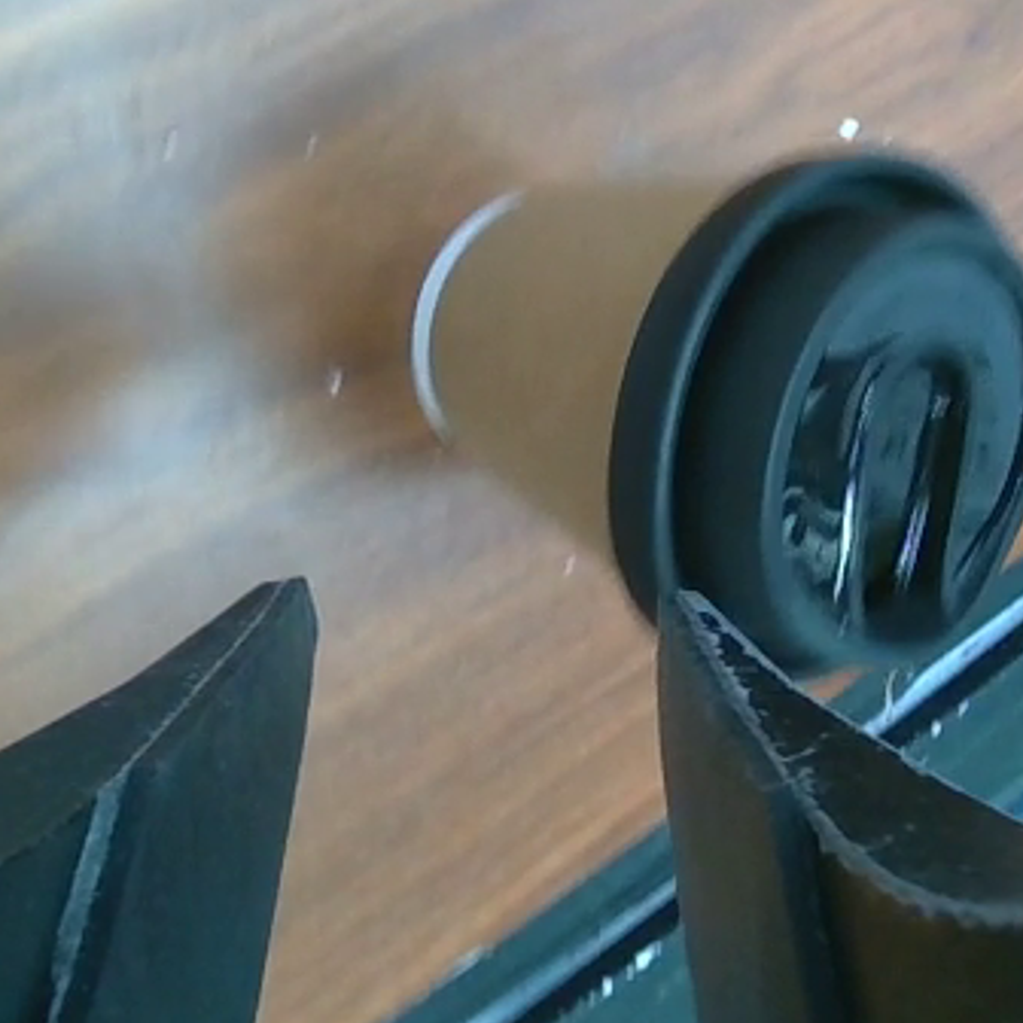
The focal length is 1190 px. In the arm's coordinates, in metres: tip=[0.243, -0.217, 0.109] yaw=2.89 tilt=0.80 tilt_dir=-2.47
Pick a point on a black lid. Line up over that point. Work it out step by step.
Black lid: at (841, 351)
Where the gripper would land: (223, 440)
Gap right in the image ~ 0.053 m
Gap up in the image ~ 0.029 m
Image right, in the arm's axes = (cos(yaw), sin(yaw)) = (cos(2.89), sin(2.89)) = (-0.969, 0.249)
Image up, in the arm's axes = (-sin(yaw), cos(yaw)) = (-0.249, -0.969)
Move = gap right * image right + gap up * image up = 0.053 * (-0.969, 0.249) + 0.029 * (-0.249, -0.969) = (-0.059, -0.015) m
Target = tip + move = (0.243, -0.217) + (-0.059, -0.015) = (0.184, -0.232) m
Distance to move = sqrt((-0.059)**2 + (-0.015)**2) = 0.061 m
Lined up already (within 0.02 m)? 0.061 >= 0.02, so no
